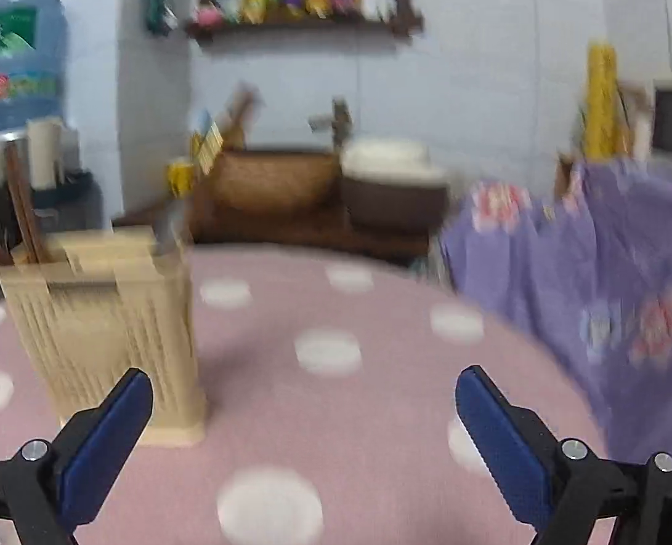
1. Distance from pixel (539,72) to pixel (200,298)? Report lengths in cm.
120.3 centimeters
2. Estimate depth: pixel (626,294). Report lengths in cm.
65.1 centimeters
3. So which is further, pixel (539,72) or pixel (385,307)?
pixel (539,72)
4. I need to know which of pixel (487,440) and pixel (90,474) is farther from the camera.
pixel (487,440)
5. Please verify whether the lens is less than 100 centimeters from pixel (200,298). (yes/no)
yes
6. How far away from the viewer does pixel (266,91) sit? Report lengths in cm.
112.4 centimeters
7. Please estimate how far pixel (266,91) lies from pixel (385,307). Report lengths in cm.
93.6 centimeters
